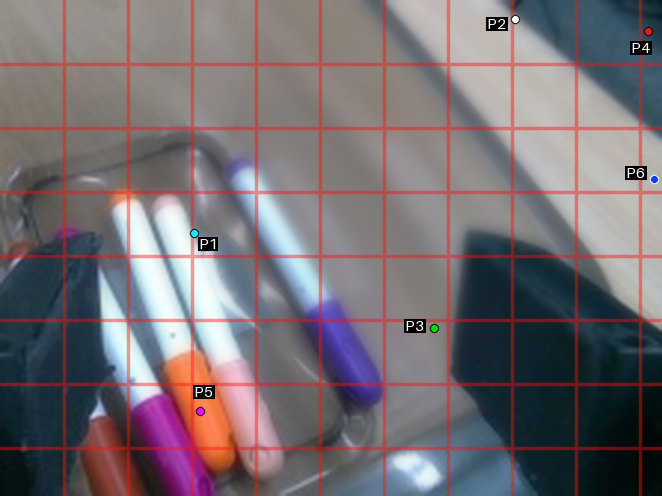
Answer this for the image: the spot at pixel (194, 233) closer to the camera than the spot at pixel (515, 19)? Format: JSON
{"answer": true}
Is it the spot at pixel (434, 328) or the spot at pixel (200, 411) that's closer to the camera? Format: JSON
{"answer": "spot at pixel (200, 411)"}
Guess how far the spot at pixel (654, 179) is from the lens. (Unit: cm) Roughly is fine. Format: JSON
{"answer_cm": 41}
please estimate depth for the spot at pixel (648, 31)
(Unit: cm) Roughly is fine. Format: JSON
{"answer_cm": 168}
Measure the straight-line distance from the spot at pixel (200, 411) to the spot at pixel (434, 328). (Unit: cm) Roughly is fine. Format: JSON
{"answer_cm": 12}
